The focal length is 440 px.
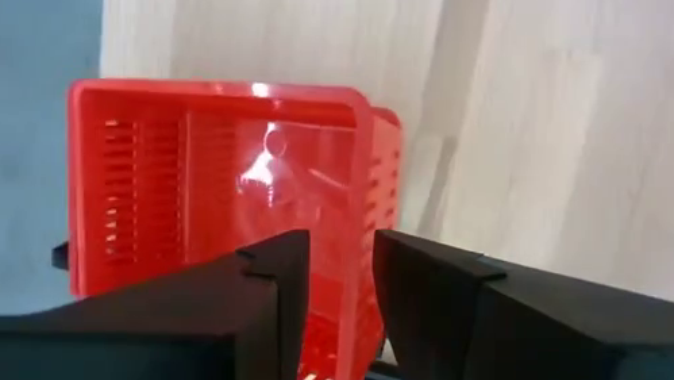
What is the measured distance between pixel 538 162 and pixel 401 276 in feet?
1.115

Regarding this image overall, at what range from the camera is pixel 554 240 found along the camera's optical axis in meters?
0.392

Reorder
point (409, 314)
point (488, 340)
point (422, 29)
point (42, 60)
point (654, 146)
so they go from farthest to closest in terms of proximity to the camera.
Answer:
point (42, 60) > point (654, 146) > point (422, 29) > point (409, 314) > point (488, 340)

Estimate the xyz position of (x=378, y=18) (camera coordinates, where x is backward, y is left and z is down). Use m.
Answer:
(-0.235, -0.022, -0.093)

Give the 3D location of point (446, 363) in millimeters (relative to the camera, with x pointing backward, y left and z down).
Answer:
(-72, -17, 27)

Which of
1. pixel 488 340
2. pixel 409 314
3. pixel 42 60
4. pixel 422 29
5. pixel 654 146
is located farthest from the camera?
pixel 42 60

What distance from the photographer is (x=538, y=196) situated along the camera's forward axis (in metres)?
0.389

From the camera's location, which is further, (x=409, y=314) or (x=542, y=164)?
(x=542, y=164)

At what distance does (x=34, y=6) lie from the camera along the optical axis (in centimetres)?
118.1

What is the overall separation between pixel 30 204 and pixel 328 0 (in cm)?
144.1

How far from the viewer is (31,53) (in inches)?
47.59

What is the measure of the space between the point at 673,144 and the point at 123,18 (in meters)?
0.421

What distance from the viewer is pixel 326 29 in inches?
9.49

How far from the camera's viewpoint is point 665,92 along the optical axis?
0.361 meters

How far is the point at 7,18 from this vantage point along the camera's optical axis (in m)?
1.204

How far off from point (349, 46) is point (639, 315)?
0.696 ft

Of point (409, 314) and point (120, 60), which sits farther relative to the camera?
point (120, 60)

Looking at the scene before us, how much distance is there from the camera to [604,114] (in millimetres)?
371

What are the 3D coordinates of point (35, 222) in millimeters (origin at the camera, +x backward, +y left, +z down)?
(-1307, 951, 103)

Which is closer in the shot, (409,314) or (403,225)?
(409,314)

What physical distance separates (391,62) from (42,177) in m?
1.402

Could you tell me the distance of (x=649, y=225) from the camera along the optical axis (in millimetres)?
377

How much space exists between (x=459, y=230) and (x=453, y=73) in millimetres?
140
